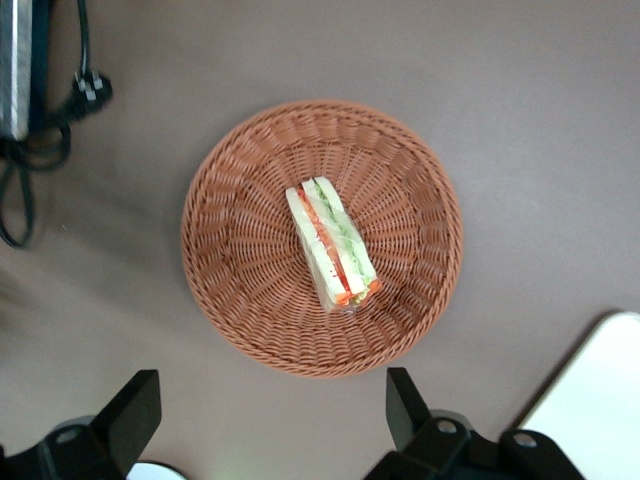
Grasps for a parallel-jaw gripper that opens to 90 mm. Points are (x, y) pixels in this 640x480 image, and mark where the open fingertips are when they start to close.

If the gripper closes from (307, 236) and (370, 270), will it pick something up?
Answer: No

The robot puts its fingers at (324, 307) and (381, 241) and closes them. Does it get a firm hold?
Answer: Yes

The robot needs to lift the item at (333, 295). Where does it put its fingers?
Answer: [[304, 262], [373, 244]]

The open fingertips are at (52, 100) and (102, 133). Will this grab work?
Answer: No

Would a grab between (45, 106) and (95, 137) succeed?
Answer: No

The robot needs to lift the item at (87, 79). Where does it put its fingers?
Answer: [[68, 77], [108, 100]]

